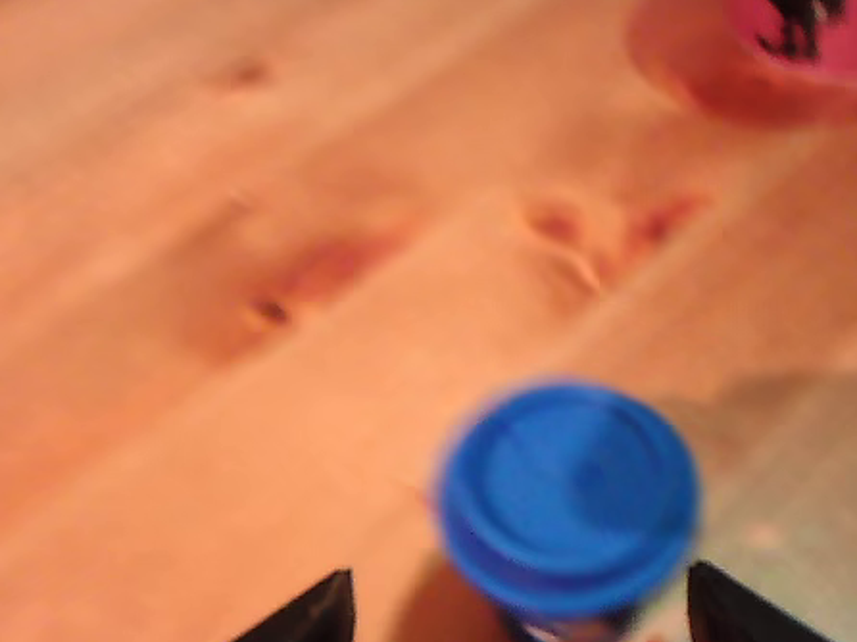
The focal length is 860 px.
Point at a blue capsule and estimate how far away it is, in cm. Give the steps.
Position in the image: (569, 496)
Opposite edges: (480, 416), (659, 591)
Size in pixels = √((659 − 480)² + (591 − 416)²) = 250 px
Actual size ≈ 3.4 cm
Distance = focal length × actual size ÷ size in pixels = 860 × 3.4 ÷ 250 = 11.7 cm
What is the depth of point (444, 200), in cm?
21.6
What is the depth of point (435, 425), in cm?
17.6
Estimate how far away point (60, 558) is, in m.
0.165
